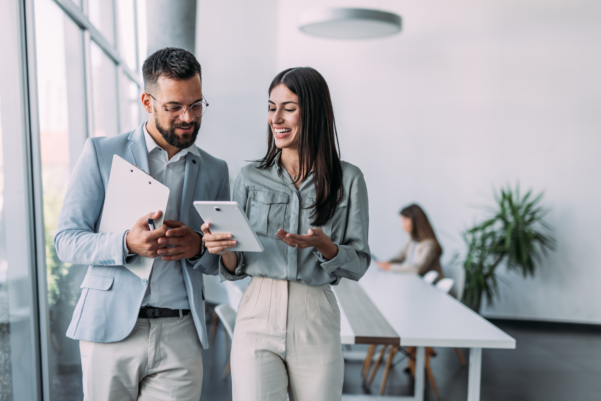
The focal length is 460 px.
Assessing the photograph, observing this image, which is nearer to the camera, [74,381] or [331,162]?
[331,162]

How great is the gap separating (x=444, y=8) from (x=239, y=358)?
19.6 ft

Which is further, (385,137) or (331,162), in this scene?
(385,137)

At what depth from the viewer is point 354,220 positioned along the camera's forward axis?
5.42 ft

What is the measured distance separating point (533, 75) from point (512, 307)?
3.08 meters

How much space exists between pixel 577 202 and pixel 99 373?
6.11 metres

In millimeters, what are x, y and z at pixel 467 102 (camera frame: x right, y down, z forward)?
(2258, -1320, 6188)

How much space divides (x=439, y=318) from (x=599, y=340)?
3676mm

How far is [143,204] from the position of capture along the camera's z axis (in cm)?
143

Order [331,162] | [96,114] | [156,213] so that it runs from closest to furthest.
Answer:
[156,213], [331,162], [96,114]

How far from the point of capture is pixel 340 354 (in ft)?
5.32

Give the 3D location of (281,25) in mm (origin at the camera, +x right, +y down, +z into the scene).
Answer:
(-263, -2488, 6496)

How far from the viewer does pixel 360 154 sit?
21.0 ft

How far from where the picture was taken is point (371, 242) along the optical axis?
6395mm

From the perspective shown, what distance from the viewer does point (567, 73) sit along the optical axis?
5953mm

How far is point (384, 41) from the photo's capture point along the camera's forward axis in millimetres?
6305

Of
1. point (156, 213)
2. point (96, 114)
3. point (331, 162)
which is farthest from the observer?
point (96, 114)

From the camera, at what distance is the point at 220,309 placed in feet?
9.92

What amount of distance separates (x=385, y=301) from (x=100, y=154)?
8.59ft

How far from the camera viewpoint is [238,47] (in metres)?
6.44

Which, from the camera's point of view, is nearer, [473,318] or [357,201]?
[357,201]

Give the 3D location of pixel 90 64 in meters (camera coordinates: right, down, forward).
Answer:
(-1.53, -1.00, 3.35)

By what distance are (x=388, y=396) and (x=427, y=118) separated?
402 centimetres
